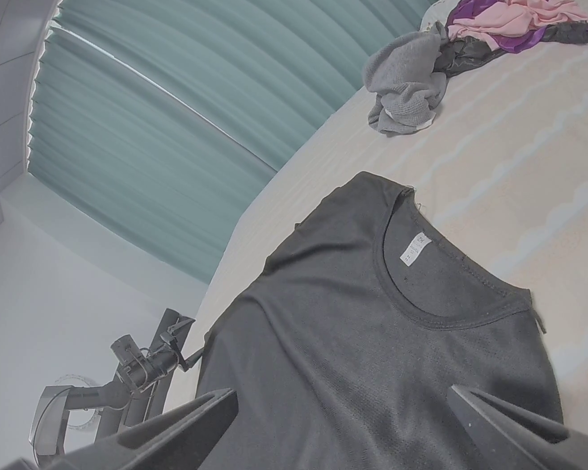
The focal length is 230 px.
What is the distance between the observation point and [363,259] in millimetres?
243

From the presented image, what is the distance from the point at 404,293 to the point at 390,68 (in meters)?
0.377

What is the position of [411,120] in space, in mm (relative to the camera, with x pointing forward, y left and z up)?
(310, -169, 181)

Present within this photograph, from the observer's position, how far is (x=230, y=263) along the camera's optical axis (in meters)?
0.931

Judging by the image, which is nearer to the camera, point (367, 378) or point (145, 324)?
point (367, 378)

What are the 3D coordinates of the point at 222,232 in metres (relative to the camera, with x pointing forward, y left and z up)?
(2.208, 0.679, 0.031)

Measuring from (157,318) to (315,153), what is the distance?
2.458 m

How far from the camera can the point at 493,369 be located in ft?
0.271

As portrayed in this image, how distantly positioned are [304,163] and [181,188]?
1449 mm

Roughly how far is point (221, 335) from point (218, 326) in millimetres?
64

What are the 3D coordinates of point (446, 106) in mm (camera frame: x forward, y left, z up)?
(299, -227, 214)

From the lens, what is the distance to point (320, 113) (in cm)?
147.5

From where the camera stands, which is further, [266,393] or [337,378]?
[266,393]

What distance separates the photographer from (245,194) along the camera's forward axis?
1.924 metres

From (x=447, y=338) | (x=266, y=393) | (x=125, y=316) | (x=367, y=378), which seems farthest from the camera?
(x=125, y=316)

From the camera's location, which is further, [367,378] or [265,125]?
[265,125]

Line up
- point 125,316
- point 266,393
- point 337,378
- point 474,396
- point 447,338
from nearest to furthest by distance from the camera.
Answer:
point 474,396, point 447,338, point 337,378, point 266,393, point 125,316

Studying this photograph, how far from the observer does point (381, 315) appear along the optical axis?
0.177m

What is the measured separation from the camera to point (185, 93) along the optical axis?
4.794ft

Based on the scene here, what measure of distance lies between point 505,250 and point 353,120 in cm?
69.4

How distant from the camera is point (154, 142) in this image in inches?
66.91

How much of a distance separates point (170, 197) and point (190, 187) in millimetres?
242

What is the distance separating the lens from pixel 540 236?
10.1cm
